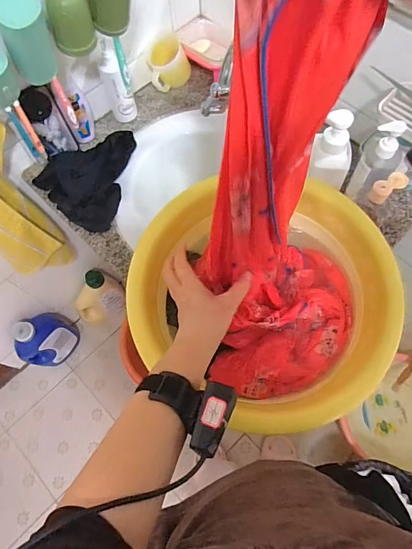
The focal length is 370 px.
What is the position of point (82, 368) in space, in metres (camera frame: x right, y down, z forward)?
(-0.469, 0.355, 1.402)

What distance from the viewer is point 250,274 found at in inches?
18.75

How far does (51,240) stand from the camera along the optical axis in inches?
37.69

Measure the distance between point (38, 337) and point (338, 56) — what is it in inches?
51.80

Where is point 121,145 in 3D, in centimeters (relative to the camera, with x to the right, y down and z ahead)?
(-17.9, -27.5, 78.4)

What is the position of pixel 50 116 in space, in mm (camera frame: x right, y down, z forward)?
(-322, -327, 765)

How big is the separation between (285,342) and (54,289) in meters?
0.92

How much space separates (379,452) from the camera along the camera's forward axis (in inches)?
51.40

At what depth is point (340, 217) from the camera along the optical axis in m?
0.58

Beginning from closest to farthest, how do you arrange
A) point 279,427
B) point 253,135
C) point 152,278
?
point 253,135, point 279,427, point 152,278

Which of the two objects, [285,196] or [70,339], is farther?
[70,339]

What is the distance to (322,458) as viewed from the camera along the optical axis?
126.3 centimetres

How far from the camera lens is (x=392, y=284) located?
0.52 meters

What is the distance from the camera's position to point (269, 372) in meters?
0.55

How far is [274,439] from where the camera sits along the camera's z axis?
1.29 m

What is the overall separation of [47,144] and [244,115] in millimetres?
688

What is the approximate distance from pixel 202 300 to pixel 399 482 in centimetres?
91.6

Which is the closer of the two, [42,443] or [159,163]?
[159,163]

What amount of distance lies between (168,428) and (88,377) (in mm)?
1136

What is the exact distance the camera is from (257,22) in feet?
0.66

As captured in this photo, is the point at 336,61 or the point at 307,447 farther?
the point at 307,447

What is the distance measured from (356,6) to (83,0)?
522 millimetres

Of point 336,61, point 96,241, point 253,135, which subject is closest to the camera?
point 336,61
